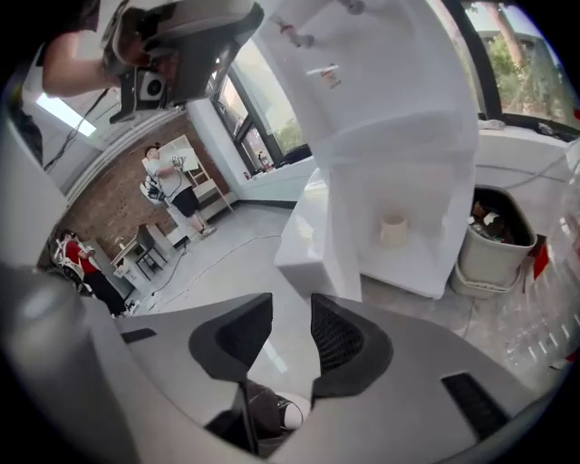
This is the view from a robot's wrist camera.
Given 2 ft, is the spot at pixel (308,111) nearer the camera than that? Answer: Yes.
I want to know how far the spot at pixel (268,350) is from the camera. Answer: The spot at pixel (268,350) has a depth from the camera of 1.2 ft.
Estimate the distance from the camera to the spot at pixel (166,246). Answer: The depth of the spot at pixel (166,246) is 8.3 ft.
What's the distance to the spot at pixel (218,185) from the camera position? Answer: The spot at pixel (218,185) lies at roughly 9.4 ft from the camera.
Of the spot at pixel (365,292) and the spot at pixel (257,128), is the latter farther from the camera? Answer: Yes.
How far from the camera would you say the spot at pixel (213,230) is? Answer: The distance from the camera to the spot at pixel (213,230) is 6.6 ft.
